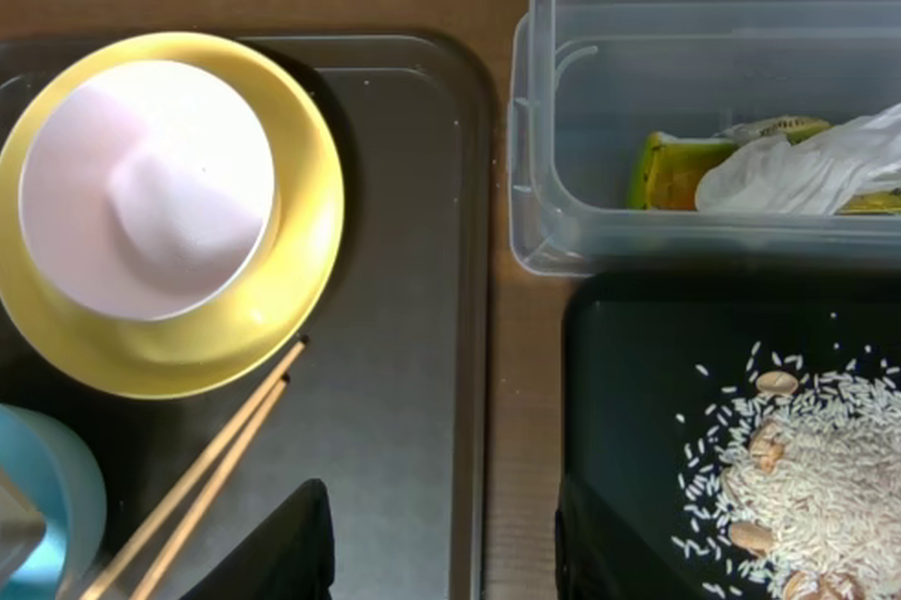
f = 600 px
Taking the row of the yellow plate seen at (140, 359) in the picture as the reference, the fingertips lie below it.
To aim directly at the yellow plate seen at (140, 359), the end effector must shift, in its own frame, down.
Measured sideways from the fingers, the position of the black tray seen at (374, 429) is 3 cm to the left.
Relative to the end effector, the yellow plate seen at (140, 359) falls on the left.
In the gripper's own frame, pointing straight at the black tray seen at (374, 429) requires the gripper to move down.
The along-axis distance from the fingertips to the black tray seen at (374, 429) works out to 18 cm.
